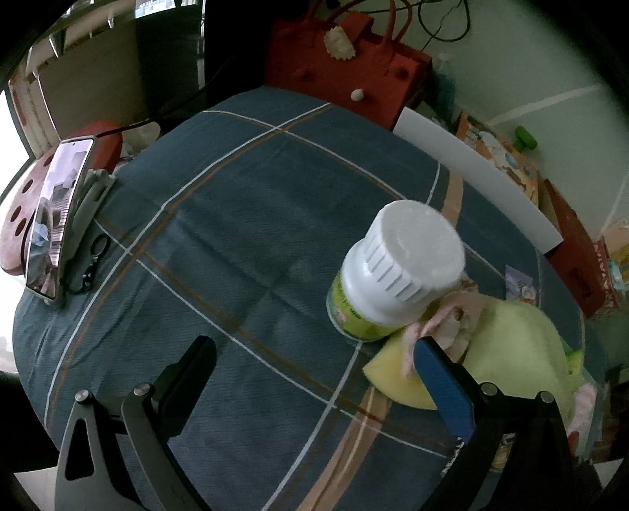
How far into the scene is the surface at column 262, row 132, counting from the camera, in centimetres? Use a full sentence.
The distance from the camera to the surface at column 262, row 132 is 24.7 cm.
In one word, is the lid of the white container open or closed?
Closed
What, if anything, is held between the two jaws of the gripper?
Nothing is held
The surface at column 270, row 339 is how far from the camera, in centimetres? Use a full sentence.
Judging by eye, the surface at column 270, row 339 is 16.3 cm from the camera.
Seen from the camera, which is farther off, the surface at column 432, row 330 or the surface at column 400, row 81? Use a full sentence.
Of the surface at column 432, row 330 and the surface at column 400, row 81, the one farther from the camera is the surface at column 400, row 81.
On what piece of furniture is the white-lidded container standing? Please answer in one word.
Table
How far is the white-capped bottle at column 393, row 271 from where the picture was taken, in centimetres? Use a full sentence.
The distance from the camera to the white-capped bottle at column 393, row 271 comes out to 9.5 cm.
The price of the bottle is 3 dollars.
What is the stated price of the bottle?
3 dollars
